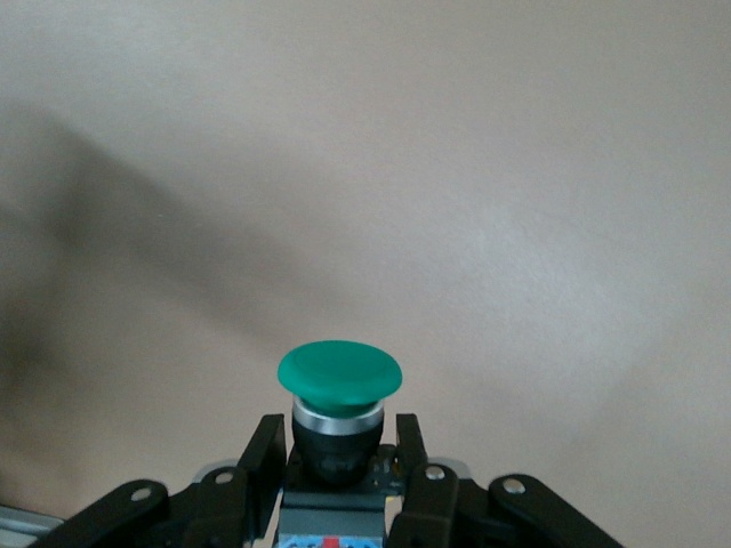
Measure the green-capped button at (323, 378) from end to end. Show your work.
Physical span ≈ 3.6 cm
Opposite edges: (279, 378), (401, 378)
Apparent span = 401 - 279 = 122 px
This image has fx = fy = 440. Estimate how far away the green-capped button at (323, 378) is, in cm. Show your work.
Distance from the camera = focal length * physical span / apparent span = 440 * 3.6 / 122 = 13.0 cm
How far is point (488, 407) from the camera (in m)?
0.36
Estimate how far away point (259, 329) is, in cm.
34.6
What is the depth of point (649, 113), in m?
0.32
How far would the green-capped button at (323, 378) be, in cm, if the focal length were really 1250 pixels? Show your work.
Distance from the camera = focal length * physical span / apparent span = 1250 * 3.6 / 122 = 36.9 cm
